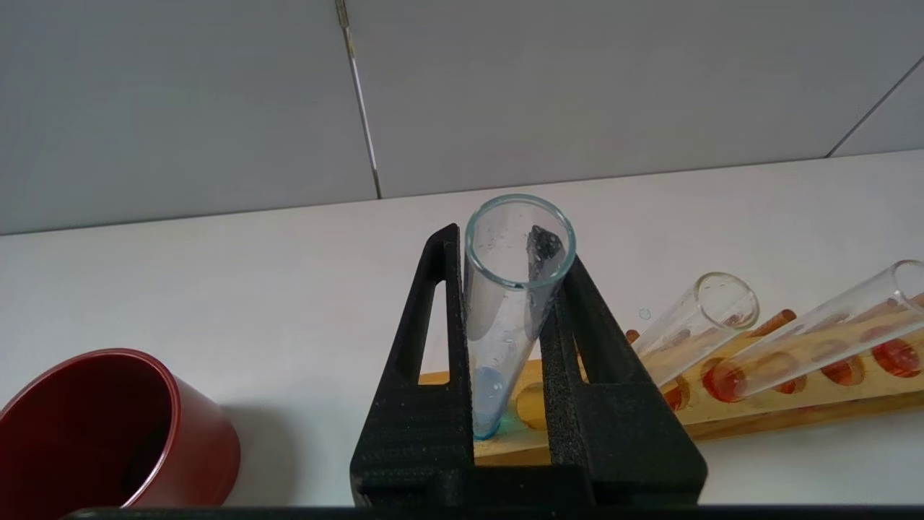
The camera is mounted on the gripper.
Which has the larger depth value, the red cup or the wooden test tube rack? The red cup, by depth.
